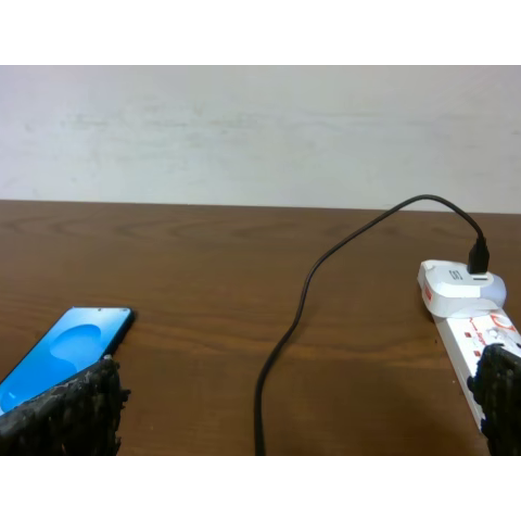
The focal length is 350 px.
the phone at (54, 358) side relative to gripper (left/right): left
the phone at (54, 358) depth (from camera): 12.5 inches
